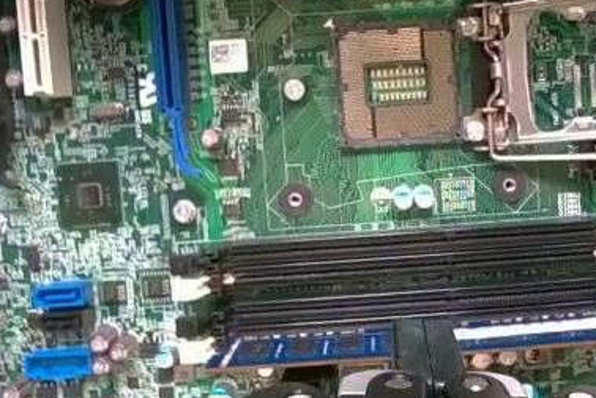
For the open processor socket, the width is 0.039m.
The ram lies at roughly 0.200m from the camera.
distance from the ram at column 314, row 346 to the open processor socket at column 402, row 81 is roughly 0.093m
